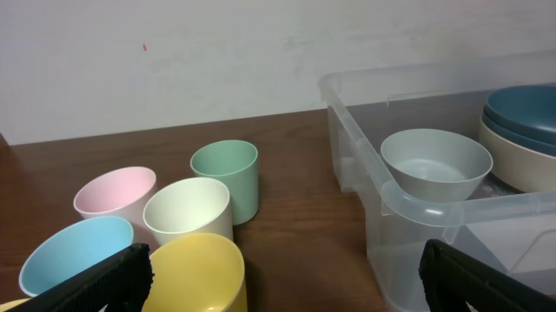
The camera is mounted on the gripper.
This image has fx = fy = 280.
Compute the norm of the vector from the surface at 377,298 to the surface at 537,273. Measure in inches. No need to be exact. Number only.
=> 5
Which one is deeper in the image, the surface at 377,298 or the surface at 400,280?
=> surface at 377,298
Can you estimate how far the surface at 400,280 is from the surface at 324,294 in inches? No need to be exact. Number only.
=> 3
